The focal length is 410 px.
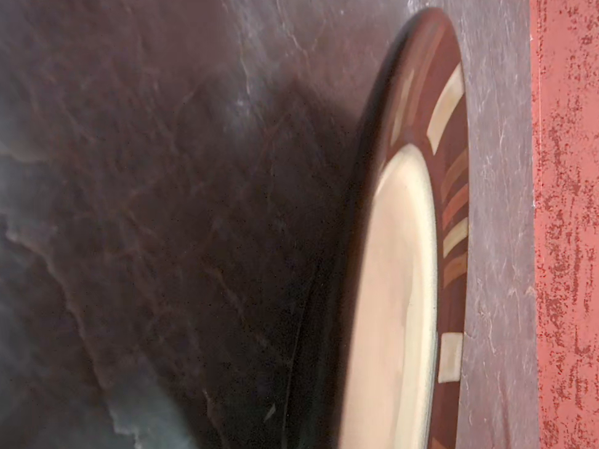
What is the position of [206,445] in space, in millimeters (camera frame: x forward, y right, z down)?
(118, -27, 60)

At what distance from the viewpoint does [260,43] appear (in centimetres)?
12.6

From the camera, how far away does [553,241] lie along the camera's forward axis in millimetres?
454

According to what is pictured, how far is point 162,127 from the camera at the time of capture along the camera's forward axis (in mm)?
103

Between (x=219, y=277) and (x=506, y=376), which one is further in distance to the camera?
(x=506, y=376)

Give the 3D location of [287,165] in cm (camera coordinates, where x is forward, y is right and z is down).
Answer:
(13.7, -0.4, -1.8)

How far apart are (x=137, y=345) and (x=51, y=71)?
0.196 feet

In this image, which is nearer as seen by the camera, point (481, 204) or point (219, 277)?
point (219, 277)

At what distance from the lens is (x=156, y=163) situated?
0.336 ft

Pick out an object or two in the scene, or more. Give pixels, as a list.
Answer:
- striped plate [386, 332]

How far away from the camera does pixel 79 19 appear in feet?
0.29

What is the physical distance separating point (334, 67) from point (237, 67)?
4.7cm

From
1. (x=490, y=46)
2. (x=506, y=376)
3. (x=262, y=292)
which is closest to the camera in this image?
(x=262, y=292)

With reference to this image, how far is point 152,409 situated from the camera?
0.344 feet

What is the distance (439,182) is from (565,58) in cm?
29.0

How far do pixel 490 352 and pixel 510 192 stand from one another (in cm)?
12.7

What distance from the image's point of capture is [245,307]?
0.13m

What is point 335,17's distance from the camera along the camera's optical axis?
15.3 cm
